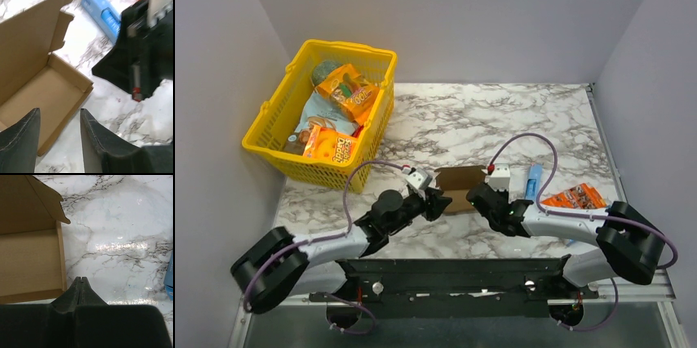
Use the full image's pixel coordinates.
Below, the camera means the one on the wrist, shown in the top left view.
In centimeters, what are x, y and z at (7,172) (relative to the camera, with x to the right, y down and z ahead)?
(-2.9, 3.1, 6.5)

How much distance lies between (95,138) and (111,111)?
221mm

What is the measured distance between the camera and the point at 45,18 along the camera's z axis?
0.205m

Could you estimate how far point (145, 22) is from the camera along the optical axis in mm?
173

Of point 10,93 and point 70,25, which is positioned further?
point 70,25

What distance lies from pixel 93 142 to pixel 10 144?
0.116 feet

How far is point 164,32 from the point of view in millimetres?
186

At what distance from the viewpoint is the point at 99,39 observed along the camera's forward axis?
382 millimetres

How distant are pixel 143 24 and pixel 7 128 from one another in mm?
140

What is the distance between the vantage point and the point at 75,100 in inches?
11.38

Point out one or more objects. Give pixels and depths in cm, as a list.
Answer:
- paper box (33, 87): 27.4 cm

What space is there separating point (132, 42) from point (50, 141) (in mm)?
155

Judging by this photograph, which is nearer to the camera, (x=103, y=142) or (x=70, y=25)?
(x=103, y=142)

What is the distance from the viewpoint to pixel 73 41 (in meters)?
0.354

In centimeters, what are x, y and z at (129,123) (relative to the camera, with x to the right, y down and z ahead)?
(6.7, 6.0, 30.6)

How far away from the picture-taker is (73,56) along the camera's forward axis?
13.21 inches

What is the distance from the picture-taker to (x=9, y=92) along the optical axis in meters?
0.241

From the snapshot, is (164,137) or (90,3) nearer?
(164,137)
